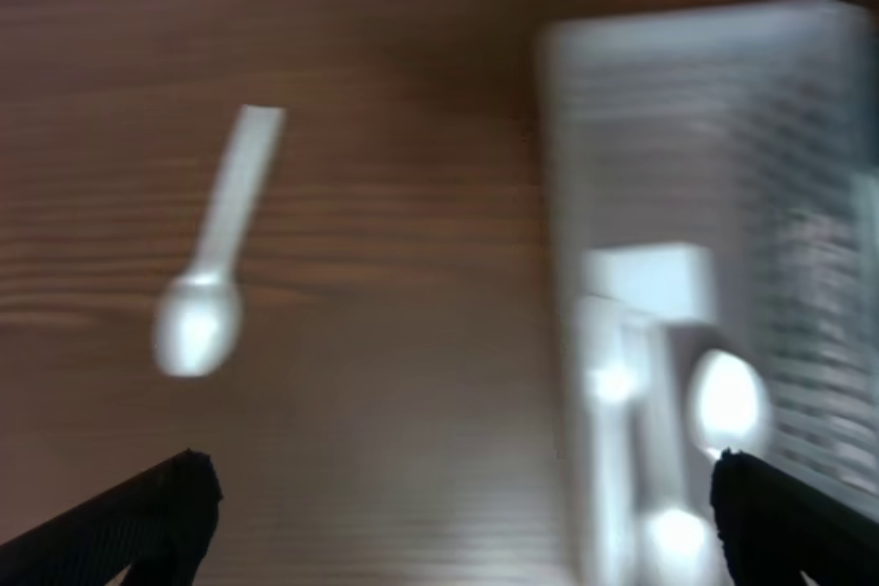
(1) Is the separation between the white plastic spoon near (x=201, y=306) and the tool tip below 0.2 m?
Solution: no
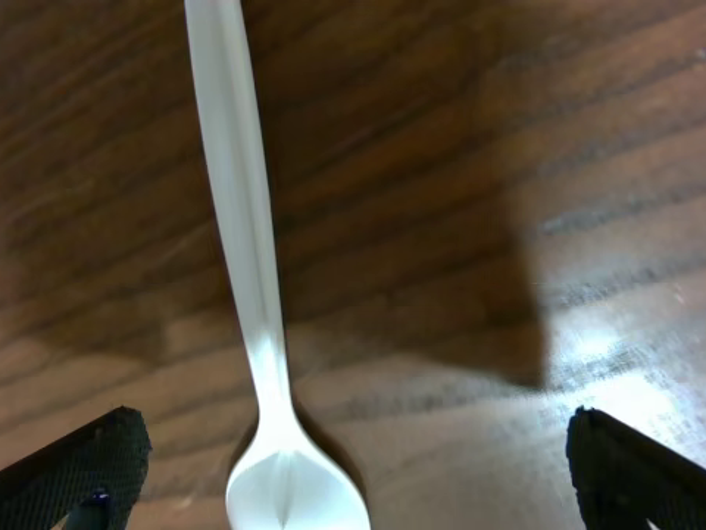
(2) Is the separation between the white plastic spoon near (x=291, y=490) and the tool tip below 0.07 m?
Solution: yes
